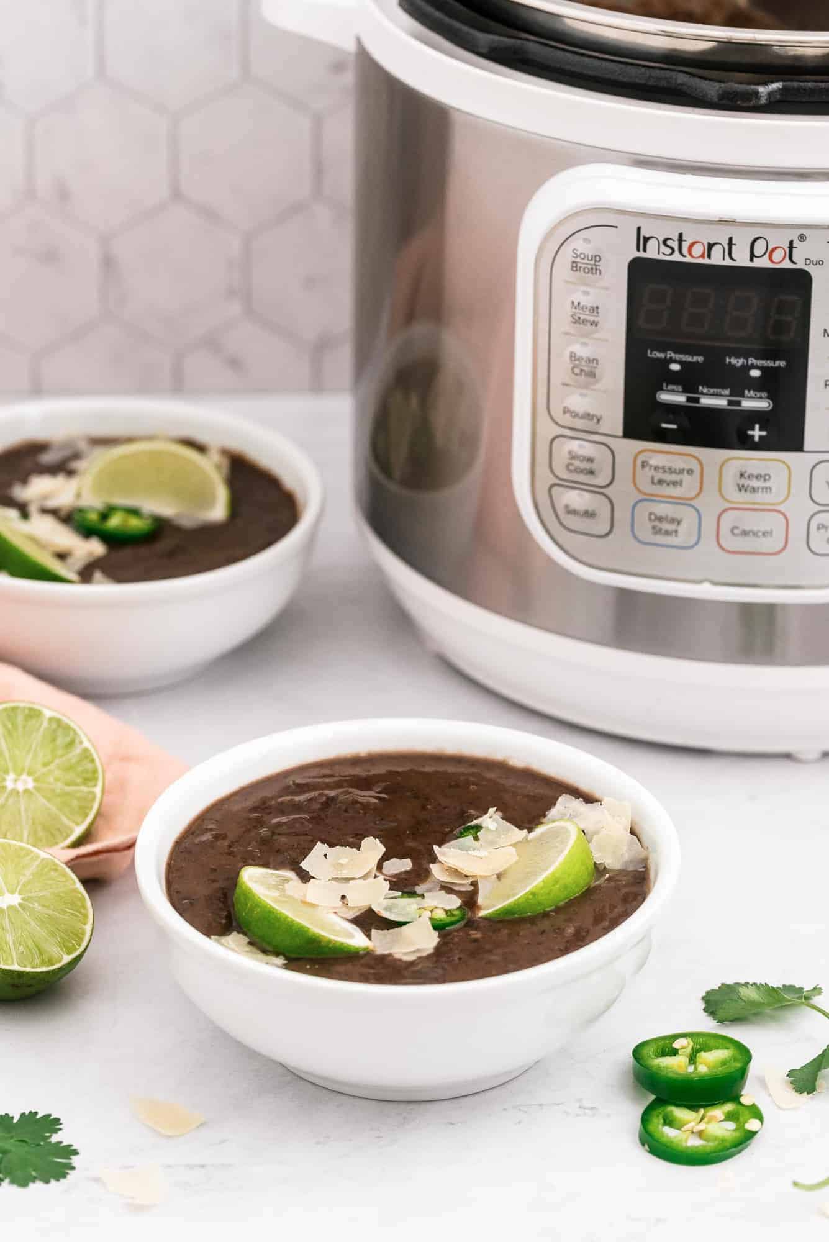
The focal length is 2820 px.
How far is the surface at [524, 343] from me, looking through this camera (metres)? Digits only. 0.925
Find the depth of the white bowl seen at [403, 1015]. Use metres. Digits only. 0.761
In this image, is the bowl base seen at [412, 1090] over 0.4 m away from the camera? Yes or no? Yes.
